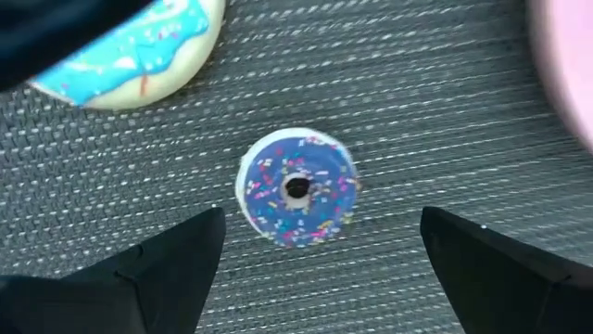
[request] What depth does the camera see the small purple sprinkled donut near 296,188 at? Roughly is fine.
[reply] About 120 millimetres.
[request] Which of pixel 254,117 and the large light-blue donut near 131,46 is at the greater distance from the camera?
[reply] Pixel 254,117.
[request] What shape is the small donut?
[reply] Round, with a central hole.
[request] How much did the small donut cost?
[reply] Can't tell from the photo.
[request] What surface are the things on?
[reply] They are on a dark grey, woven-looking surface.
